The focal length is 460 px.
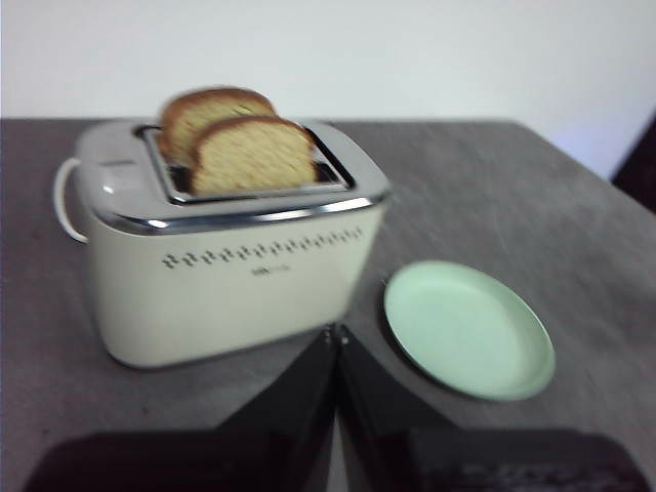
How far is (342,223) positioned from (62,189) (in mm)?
402

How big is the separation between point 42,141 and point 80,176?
405 millimetres

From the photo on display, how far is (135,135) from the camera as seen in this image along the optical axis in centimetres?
39.0

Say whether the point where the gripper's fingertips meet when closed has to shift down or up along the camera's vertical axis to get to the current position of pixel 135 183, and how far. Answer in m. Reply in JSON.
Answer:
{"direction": "up", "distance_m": 0.072}

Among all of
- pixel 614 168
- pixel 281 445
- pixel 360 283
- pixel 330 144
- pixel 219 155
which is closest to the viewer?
pixel 281 445

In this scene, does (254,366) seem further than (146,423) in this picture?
Yes

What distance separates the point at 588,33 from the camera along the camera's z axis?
112.1 centimetres

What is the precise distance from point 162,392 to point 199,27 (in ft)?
1.860

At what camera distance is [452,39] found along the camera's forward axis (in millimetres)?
952

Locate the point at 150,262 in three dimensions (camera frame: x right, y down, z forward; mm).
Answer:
(-131, 12, 331)

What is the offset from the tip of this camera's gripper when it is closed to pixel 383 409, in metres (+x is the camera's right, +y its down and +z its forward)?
(0.009, 0.003, -0.048)

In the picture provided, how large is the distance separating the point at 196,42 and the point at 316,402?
2.522ft

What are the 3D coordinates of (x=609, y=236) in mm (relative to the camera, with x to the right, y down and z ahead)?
(480, -18, 821)

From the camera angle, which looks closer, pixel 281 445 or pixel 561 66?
pixel 281 445

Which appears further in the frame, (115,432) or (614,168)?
(614,168)

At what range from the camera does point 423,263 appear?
599 mm

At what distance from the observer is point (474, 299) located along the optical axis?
0.588m

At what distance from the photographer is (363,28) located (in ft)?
2.789

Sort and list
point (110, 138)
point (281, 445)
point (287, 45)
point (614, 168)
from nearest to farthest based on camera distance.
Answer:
point (281, 445) < point (110, 138) < point (287, 45) < point (614, 168)

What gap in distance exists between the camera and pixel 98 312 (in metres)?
0.399

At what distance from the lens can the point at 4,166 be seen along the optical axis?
599mm

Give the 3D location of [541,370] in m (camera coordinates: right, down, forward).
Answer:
(0.221, 0.133, 0.501)

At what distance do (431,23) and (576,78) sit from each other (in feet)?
1.760

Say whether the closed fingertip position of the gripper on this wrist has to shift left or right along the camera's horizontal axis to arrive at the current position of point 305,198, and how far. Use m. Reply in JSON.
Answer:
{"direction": "left", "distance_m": 0.023}

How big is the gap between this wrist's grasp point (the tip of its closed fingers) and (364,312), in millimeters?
411

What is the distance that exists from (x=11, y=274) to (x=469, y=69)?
0.932m

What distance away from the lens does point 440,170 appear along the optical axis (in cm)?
86.4
